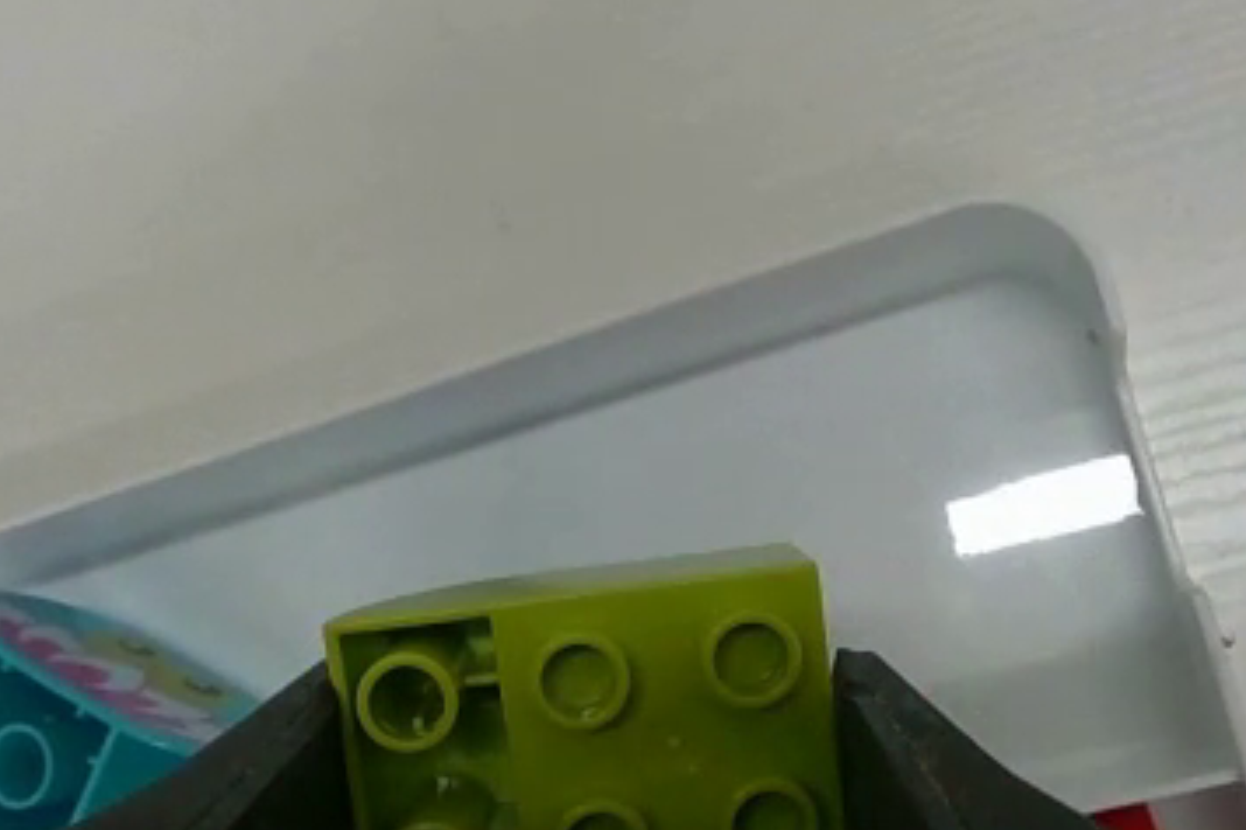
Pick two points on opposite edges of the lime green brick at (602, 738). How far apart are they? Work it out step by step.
True span ≈ 4.6 cm
Edge pixels: (352, 770), (832, 710)
Span in pixels = sqrt((832 - 352)^2 + (770 - 710)^2) = 484 px
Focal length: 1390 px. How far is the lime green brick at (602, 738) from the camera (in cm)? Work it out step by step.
Depth = focal length * true span / span in pixels = 1390 * 4.6 / 484 = 13.2 cm
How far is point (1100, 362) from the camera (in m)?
0.21
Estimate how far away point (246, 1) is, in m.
0.27
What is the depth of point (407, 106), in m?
0.25
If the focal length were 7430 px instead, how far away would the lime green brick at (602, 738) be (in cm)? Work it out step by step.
Depth = focal length * true span / span in pixels = 7430 * 4.6 / 484 = 70.6 cm
